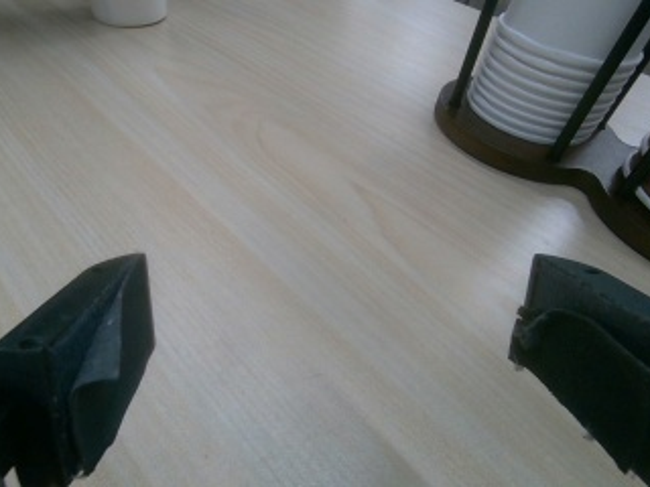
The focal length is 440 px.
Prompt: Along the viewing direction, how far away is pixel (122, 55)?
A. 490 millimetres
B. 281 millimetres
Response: B.

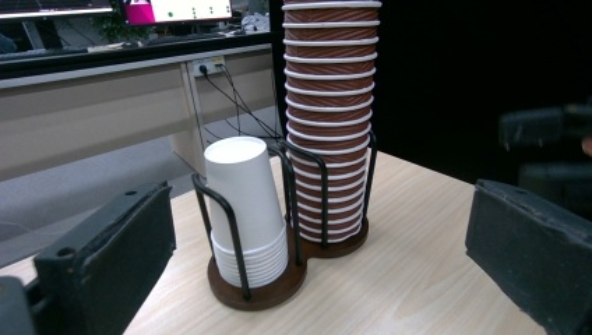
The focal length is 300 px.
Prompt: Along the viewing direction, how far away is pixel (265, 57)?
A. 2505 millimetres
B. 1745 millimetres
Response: B.

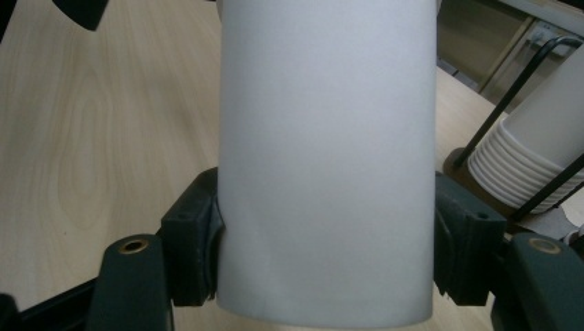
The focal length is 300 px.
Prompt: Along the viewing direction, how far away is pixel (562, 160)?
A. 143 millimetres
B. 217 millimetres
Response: B.

